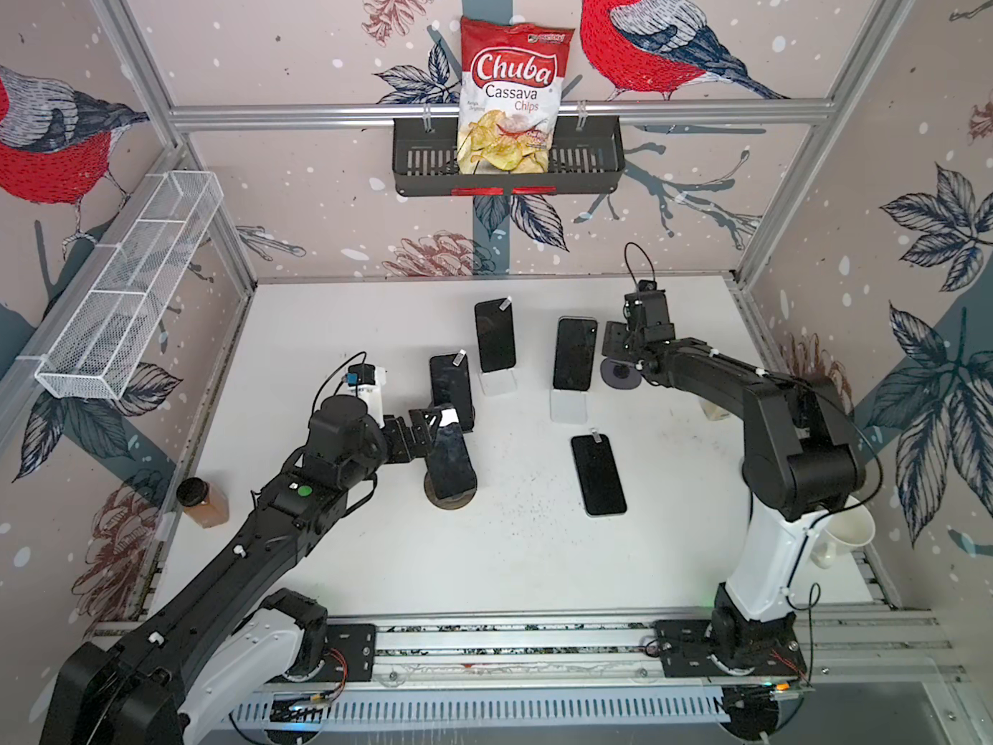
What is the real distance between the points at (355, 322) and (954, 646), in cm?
113.0
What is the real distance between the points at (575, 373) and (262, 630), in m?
0.623
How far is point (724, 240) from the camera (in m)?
1.209
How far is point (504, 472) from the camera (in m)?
0.928
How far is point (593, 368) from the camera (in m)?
0.960
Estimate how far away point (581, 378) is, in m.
0.980
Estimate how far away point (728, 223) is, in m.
1.172
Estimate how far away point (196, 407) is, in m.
1.070
